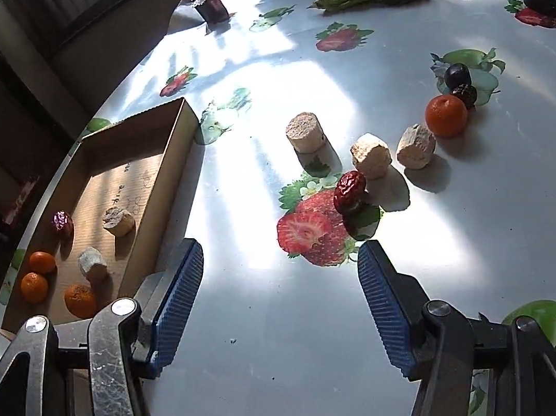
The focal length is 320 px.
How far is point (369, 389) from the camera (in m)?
0.13
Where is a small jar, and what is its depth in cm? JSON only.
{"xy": [211, 4], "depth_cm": 61.4}
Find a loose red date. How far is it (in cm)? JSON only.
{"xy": [349, 191], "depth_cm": 19.9}
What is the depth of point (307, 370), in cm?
15.0
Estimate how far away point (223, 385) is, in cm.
15.8
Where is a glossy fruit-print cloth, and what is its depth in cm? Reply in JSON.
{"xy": [284, 374], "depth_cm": 15.3}
